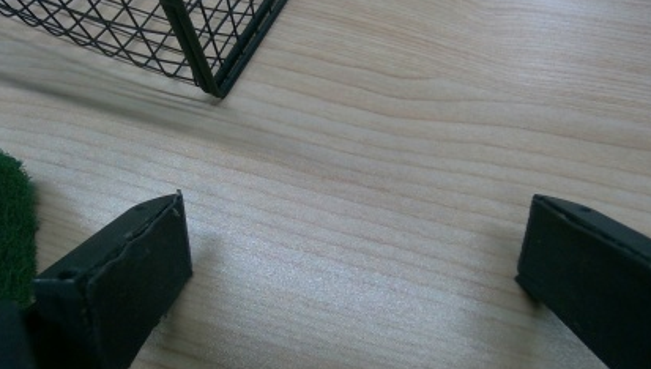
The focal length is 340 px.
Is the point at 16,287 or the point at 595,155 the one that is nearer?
the point at 16,287

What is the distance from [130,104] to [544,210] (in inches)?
5.16

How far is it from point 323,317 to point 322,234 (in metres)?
0.023

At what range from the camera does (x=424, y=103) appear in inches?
4.78

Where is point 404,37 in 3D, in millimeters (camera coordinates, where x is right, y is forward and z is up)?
(32, 137, 59)

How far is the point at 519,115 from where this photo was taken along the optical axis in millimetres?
119

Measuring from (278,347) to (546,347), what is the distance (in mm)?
68

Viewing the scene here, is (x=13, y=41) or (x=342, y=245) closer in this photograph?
(x=342, y=245)

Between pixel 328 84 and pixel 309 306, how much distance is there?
7.8cm

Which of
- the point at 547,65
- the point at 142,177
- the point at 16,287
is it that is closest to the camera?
the point at 16,287

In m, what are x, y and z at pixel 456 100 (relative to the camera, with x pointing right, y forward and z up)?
(0.047, 0.122, 0.030)

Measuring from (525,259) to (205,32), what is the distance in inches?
5.40

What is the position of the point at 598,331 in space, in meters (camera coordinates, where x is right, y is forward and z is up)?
(0.052, 0.065, -0.028)

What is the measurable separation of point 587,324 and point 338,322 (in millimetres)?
54

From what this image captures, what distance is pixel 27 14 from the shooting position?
13.8 centimetres

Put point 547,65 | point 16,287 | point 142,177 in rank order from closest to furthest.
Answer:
point 16,287 < point 142,177 < point 547,65

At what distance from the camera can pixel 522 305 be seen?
0.298ft

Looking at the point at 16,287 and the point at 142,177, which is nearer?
the point at 16,287

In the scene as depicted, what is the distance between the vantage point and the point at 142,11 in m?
0.142

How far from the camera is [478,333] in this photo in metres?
0.088

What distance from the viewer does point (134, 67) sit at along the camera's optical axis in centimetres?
13.0

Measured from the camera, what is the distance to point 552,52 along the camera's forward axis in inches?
5.23

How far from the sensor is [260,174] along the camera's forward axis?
10.9 centimetres
